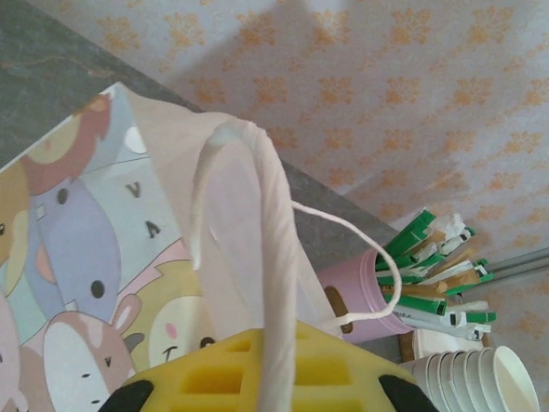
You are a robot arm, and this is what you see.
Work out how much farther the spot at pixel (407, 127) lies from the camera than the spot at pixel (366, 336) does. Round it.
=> Compared with the spot at pixel (366, 336), the spot at pixel (407, 127) is farther from the lens by 0.14 m.
